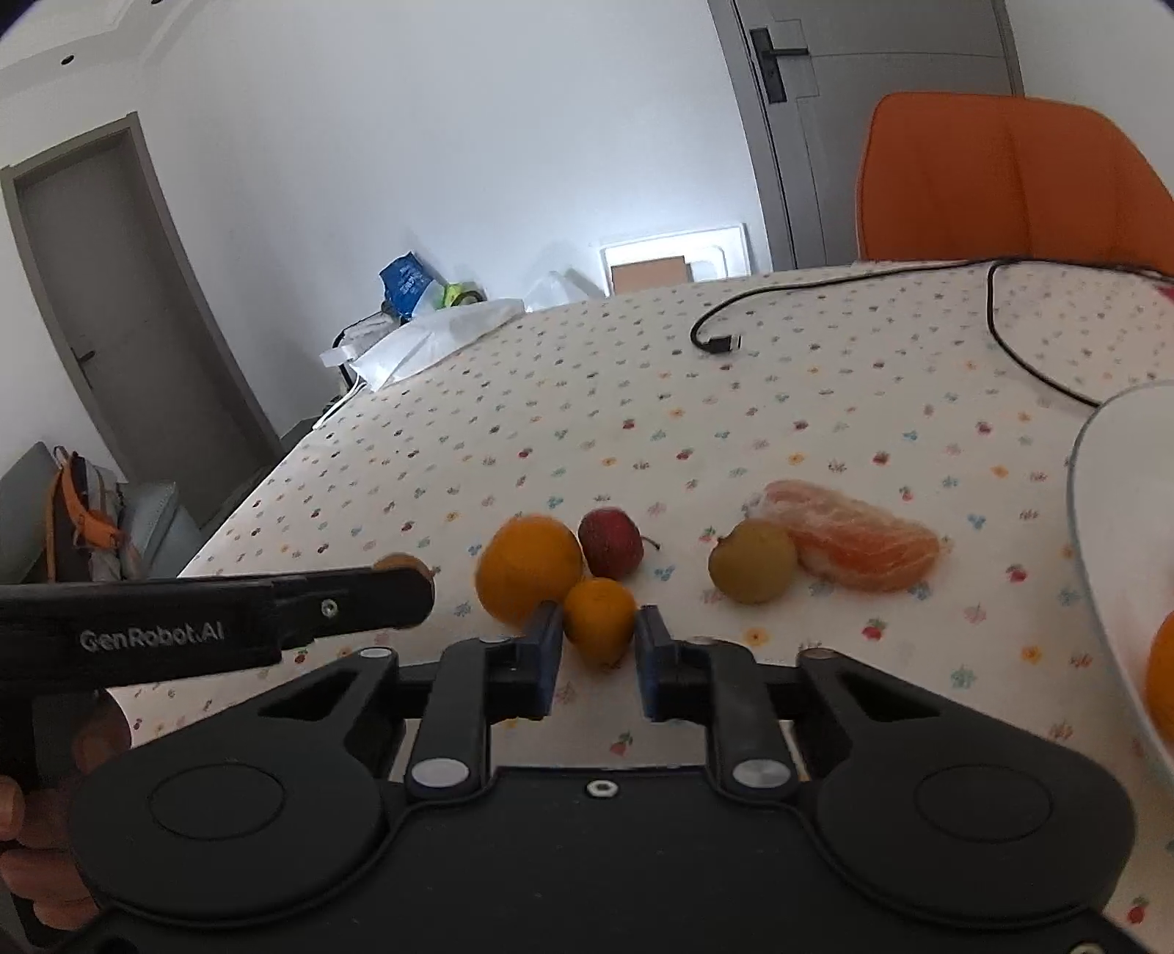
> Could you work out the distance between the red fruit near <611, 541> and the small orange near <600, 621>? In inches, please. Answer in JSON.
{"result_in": 2.2}
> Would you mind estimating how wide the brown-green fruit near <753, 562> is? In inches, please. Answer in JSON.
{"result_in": 1.1}
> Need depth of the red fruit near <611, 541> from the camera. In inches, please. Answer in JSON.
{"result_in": 7.4}
